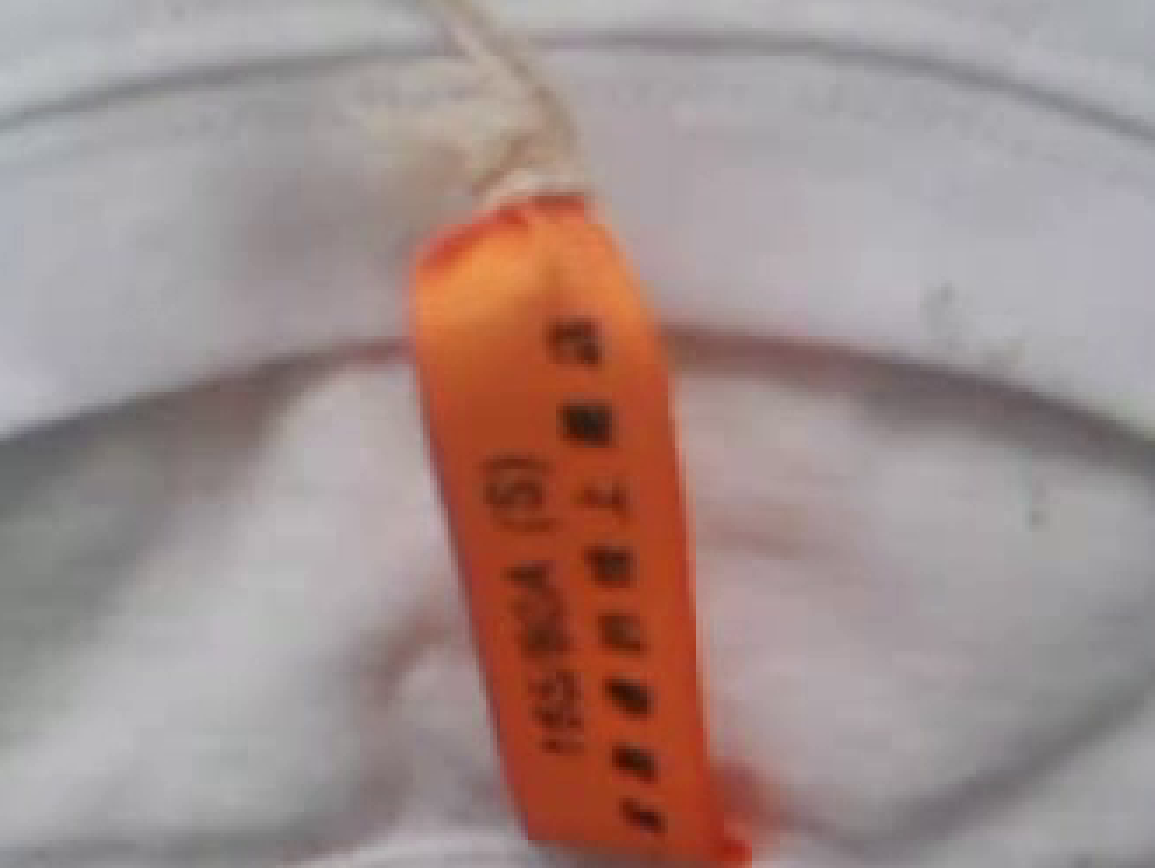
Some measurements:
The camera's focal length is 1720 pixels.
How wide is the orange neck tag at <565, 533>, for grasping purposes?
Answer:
My estimate is 14 millimeters.
